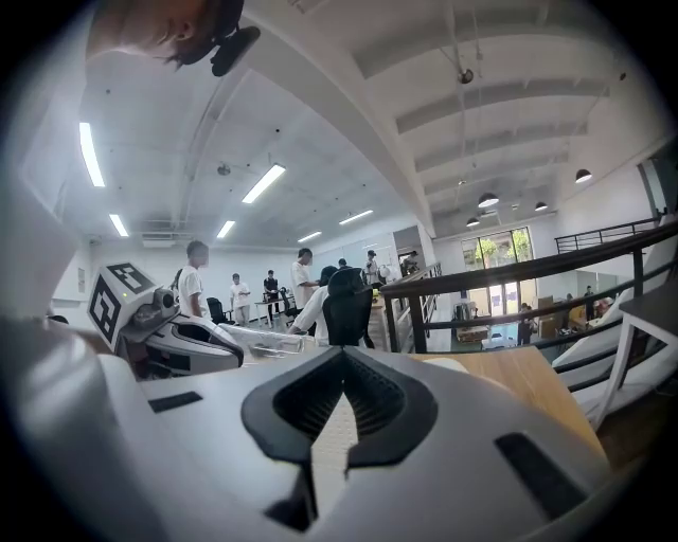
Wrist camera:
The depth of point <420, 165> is 11.2 ft.
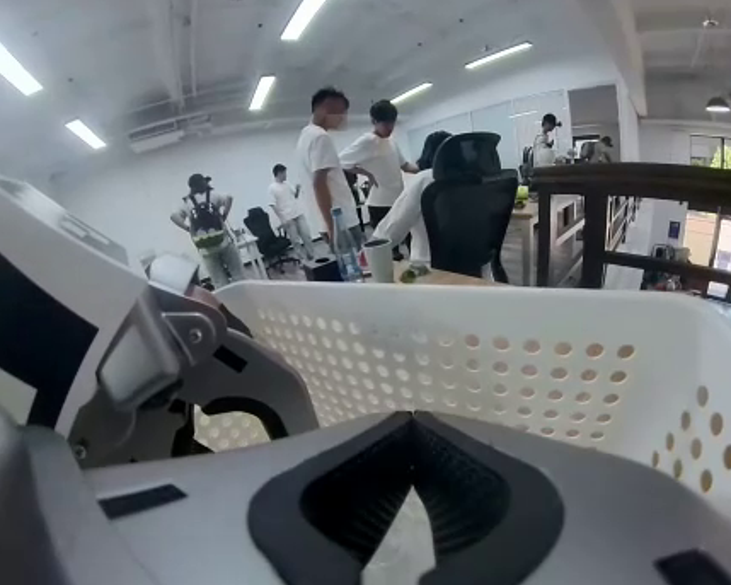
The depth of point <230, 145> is 14.8 ft.
